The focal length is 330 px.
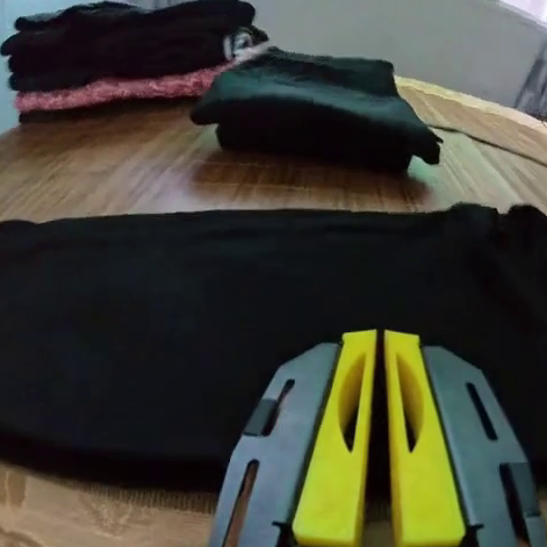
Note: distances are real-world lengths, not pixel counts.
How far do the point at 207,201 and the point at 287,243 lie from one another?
181 mm

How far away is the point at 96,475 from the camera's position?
0.660 feet

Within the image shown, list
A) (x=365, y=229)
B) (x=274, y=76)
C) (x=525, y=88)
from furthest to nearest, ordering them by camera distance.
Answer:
(x=525, y=88), (x=274, y=76), (x=365, y=229)

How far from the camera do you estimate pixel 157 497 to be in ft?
0.629

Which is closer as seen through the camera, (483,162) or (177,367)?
(177,367)

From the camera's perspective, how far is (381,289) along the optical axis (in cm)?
31.8

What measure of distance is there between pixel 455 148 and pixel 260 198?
637 millimetres

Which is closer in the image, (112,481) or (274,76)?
(112,481)

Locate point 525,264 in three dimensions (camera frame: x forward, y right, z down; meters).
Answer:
(0.337, 0.315, -0.026)

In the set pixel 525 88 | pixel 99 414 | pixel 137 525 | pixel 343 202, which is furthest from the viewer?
pixel 525 88

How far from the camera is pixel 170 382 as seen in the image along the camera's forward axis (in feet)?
0.838

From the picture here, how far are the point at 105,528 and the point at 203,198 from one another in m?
0.436

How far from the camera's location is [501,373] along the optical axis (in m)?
0.236

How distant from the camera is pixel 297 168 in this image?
596 mm

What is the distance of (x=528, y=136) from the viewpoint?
1214mm

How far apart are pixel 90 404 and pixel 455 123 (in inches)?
51.34

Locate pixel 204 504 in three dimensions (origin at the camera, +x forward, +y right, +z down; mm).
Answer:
(188, -56, 149)

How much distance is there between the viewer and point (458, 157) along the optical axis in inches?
29.24

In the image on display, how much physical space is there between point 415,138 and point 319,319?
1.416 feet

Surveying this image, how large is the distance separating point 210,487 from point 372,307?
0.687 feet

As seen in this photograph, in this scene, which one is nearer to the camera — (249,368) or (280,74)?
(249,368)

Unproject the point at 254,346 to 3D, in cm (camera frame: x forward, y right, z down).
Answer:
(27.6, -1.7, 6.0)

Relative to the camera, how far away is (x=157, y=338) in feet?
0.954
